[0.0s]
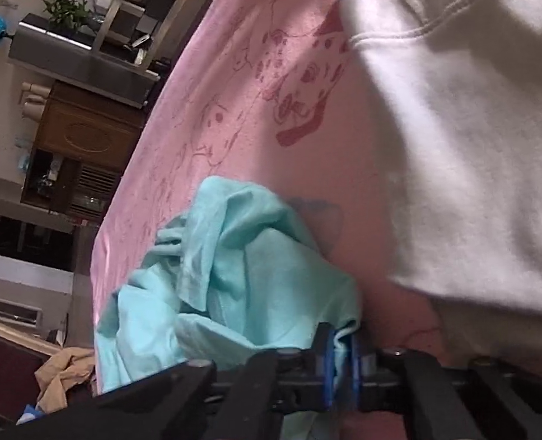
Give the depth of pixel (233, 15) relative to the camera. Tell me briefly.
That's 43.9 cm.
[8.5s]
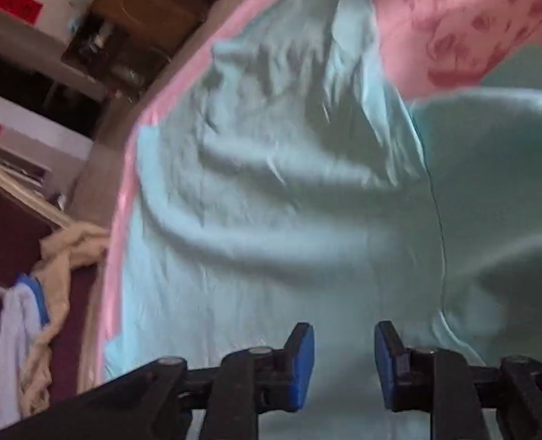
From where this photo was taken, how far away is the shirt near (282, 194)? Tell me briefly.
Estimated at 28.0 cm.
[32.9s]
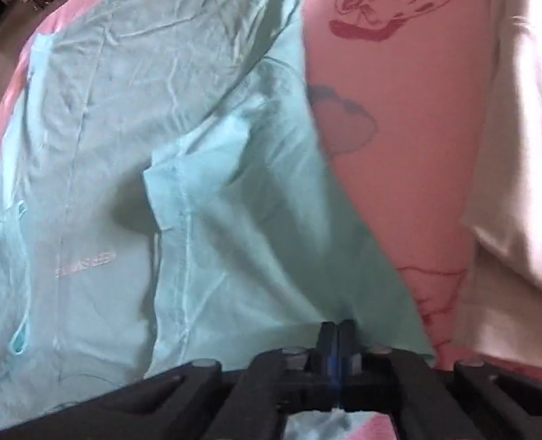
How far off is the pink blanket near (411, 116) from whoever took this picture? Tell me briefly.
Estimated at 19.1 cm.
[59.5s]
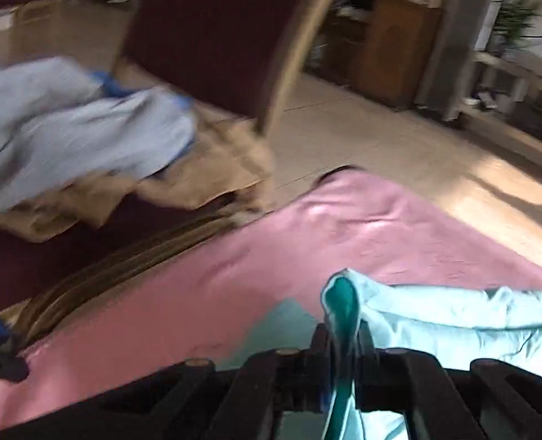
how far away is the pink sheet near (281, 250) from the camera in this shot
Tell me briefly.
45.0 cm from the camera.
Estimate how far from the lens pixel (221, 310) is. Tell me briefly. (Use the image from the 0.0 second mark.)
19.7 cm, roughly.
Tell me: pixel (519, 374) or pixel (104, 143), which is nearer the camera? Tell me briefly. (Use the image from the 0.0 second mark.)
Should be pixel (519, 374).
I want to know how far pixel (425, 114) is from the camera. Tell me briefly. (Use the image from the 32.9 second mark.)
I'd say 18.8 cm.
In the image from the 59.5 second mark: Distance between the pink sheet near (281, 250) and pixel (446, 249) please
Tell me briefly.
Around 22.4 cm.
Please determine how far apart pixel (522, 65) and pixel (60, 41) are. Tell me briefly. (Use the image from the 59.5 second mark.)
Around 297.3 cm, point to point.
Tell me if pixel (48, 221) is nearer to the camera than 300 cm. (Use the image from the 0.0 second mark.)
No.
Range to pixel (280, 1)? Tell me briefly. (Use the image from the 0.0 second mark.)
Its depth is about 34.3 cm.
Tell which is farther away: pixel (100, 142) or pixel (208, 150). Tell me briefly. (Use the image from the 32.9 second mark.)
It would be pixel (100, 142).
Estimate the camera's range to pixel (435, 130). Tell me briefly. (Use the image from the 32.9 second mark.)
Maybe 18.1 cm.
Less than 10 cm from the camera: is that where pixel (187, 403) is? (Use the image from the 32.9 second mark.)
Yes.
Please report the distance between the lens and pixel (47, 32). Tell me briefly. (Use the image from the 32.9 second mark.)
Pixel (47, 32) sits about 53.4 cm away.
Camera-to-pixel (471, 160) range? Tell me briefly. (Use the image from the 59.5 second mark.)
The camera is 187.9 cm from pixel (471, 160).
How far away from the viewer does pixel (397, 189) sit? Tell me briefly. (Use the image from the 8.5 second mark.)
19.2 cm or so.
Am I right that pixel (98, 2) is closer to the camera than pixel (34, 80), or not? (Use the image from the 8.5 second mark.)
Yes.
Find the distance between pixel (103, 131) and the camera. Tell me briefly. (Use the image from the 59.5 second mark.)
33.8 cm or so.
